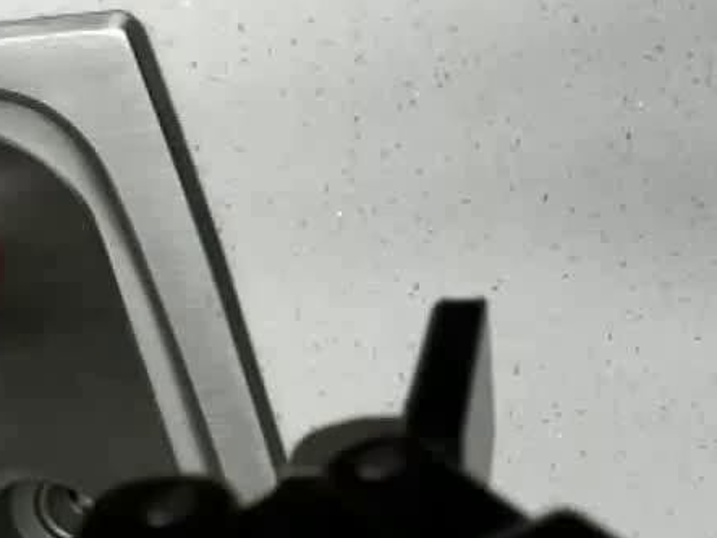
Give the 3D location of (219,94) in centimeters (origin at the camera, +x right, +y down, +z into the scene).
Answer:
(-5.0, -6.5, 45.6)

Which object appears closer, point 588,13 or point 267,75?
point 588,13

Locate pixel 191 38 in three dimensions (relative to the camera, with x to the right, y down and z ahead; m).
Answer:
(-0.060, -0.085, 0.450)

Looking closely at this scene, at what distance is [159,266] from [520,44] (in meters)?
0.173

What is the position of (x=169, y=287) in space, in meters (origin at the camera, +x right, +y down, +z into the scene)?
(-0.073, 0.007, 0.495)

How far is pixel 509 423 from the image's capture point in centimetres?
48.5

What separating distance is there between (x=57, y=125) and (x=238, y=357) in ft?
0.375

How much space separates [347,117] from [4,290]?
0.304 m

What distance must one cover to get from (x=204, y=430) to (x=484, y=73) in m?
0.199

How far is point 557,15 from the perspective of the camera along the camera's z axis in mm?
409

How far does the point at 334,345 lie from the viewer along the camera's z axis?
491 mm

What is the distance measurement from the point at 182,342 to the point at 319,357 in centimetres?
5.6

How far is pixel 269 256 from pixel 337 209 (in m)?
0.036

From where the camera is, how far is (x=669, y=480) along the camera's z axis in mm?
478

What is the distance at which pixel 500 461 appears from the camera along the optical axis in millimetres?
493

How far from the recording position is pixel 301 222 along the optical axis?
47.1 cm

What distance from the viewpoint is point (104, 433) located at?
2.325 ft

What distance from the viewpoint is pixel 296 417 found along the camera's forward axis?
0.510m

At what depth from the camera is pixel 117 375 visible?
0.687 metres
